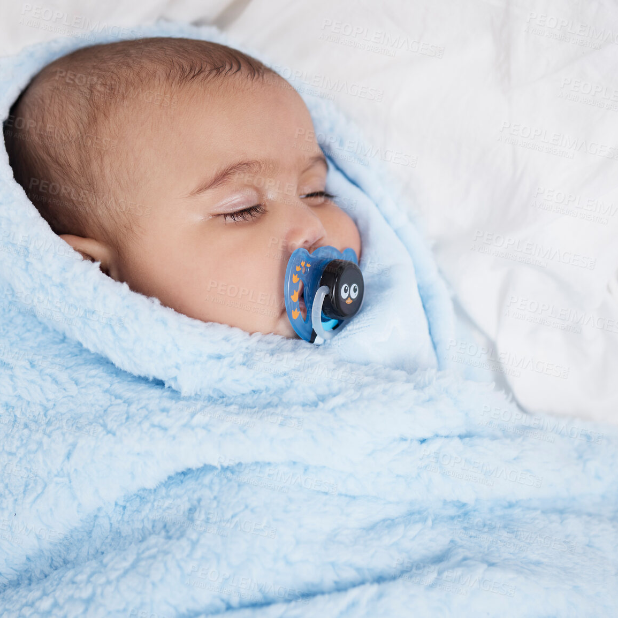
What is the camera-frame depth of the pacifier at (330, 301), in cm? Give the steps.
Edges: (326, 245), (326, 338)
True size across the line of sight ≈ 4.1 cm
Apparent size = 338 - 245 = 93 px
Focal length ≈ 1490 px
Distance from the camera = focal length * true size / apparent size = 1490 * 4.1 / 93 = 65.7 cm
